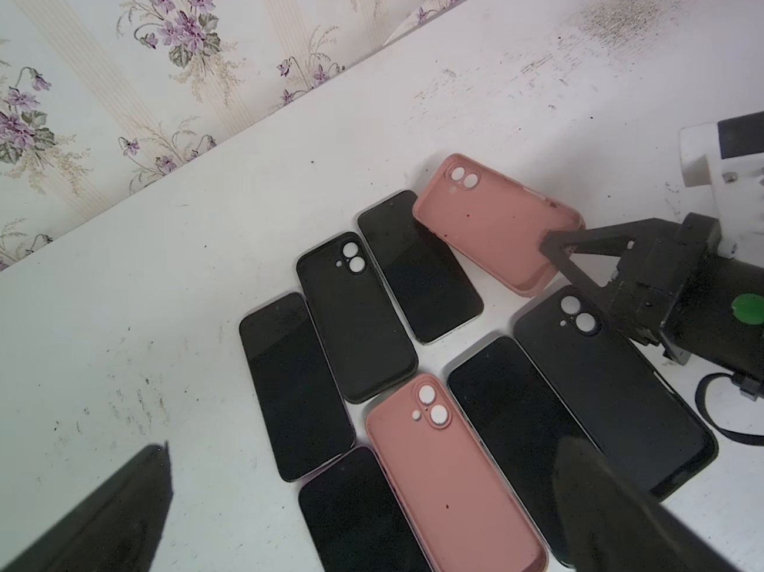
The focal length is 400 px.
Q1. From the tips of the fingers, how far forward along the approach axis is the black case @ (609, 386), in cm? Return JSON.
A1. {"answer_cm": 17.4}

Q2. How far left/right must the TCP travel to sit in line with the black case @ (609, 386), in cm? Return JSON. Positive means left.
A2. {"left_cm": -20.1}

